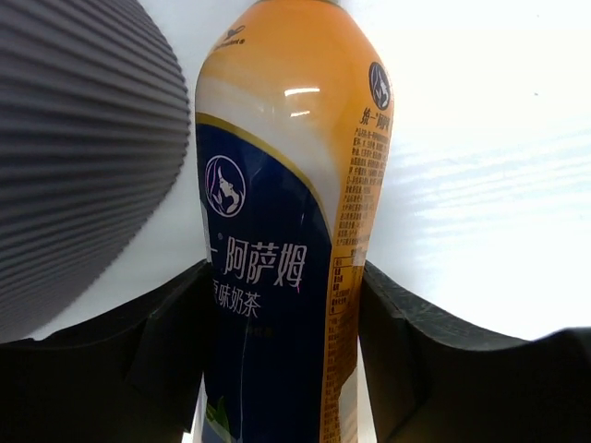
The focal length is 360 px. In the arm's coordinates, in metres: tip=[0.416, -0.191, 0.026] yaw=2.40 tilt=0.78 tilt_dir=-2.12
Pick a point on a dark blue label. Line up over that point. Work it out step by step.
Dark blue label: pixel (278, 222)
Going straight down, the gripper lands at: (283, 266)
Gap right in the image ~ 0.011 m
Gap up in the image ~ 0.024 m
Image right, in the arm's axes = (cos(yaw), sin(yaw)) = (cos(2.40), sin(2.40)) = (-0.737, 0.675)
Image up, in the arm's axes = (-sin(yaw), cos(yaw)) = (-0.675, -0.737)
Move = gap right * image right + gap up * image up = 0.011 * (-0.737, 0.675) + 0.024 * (-0.675, -0.737) = (-0.024, -0.010) m
Target = tip + move = (0.416, -0.191) + (-0.024, -0.010) = (0.392, -0.201) m
Length of the move = sqrt((-0.024)**2 + (-0.010)**2) = 0.026 m
Lined up to begin with (within 0.02 m)? 0.026 >= 0.02, so no
